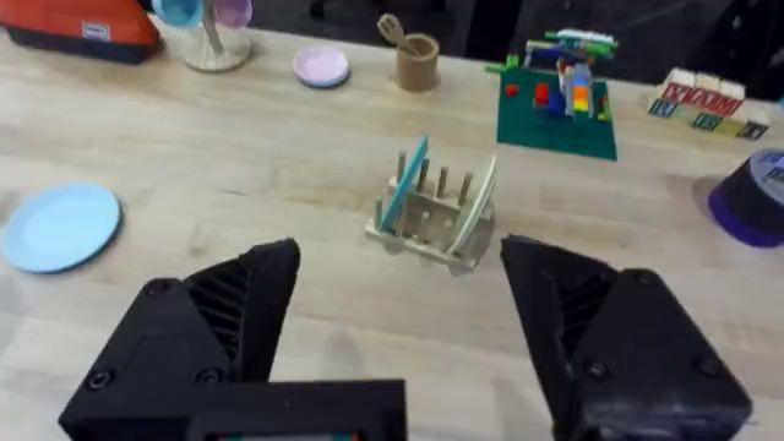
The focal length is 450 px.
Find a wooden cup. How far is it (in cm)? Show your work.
Location: (418, 61)
Edge pixels: (418, 33), (418, 91)
Size in pixels = 91 - 33 = 58 px
True size ≈ 7.9 cm
Distance = focal length * true size / size in pixels = 450 * 7.9 / 58 = 61.3 cm
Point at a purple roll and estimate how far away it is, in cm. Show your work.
Location: (747, 195)
Edge pixels: (745, 161), (745, 243)
Size in pixels = 243 - 161 = 82 px
True size ≈ 9.6 cm
Distance = focal length * true size / size in pixels = 450 * 9.6 / 82 = 52.7 cm
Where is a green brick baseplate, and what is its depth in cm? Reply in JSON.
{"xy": [557, 110], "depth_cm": 61.3}
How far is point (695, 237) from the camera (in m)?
0.530
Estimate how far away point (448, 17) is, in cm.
209.1
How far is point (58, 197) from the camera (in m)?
0.510
